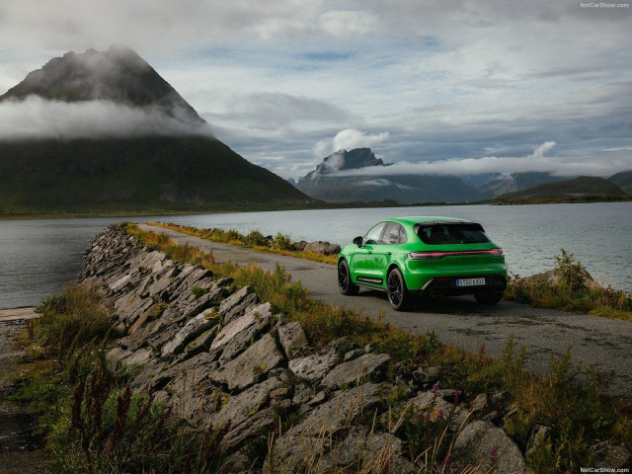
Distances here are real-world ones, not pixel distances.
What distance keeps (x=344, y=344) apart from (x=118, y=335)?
10.1 meters

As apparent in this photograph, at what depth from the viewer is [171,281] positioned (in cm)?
1798

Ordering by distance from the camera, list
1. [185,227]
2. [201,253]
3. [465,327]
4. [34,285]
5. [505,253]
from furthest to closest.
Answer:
[185,227]
[505,253]
[34,285]
[201,253]
[465,327]

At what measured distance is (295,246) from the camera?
33062 mm

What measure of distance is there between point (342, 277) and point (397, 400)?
8.50 metres

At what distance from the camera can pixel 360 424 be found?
5543 millimetres

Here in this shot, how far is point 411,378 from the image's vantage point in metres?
6.30

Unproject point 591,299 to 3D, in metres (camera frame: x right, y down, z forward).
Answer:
(6.07, 1.38, 11.52)

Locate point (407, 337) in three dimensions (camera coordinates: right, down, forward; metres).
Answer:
(1.37, 1.50, 7.81)

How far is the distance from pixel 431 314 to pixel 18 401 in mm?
8387

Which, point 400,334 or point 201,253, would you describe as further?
point 201,253

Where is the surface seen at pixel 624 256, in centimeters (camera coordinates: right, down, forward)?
(2397, 150, 4053)

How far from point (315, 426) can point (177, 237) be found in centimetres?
3587

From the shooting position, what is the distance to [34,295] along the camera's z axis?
2811cm

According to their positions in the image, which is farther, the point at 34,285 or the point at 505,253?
the point at 505,253

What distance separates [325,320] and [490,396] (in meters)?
3.92

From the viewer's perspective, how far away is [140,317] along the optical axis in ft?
52.2

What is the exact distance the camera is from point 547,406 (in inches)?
198

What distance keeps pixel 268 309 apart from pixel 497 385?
5.29 meters

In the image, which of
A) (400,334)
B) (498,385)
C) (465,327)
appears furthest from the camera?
(465,327)

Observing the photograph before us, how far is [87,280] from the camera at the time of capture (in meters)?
31.9

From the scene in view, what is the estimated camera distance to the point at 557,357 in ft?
23.7

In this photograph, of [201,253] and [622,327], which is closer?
[622,327]
